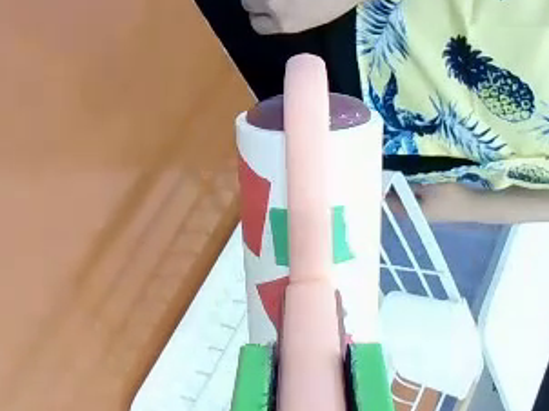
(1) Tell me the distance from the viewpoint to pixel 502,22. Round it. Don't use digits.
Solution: Fifty-seven centimetres.
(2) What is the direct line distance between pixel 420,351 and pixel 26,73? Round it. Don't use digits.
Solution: Fifty-four centimetres.
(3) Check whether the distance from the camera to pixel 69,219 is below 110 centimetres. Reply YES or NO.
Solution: YES.
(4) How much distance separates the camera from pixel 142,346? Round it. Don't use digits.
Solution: Fifty-five centimetres.
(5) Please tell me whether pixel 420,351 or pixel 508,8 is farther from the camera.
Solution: Pixel 420,351.
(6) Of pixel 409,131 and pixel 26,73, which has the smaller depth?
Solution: Pixel 26,73.
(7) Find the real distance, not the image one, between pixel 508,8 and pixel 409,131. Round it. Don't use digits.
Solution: Eighteen centimetres.
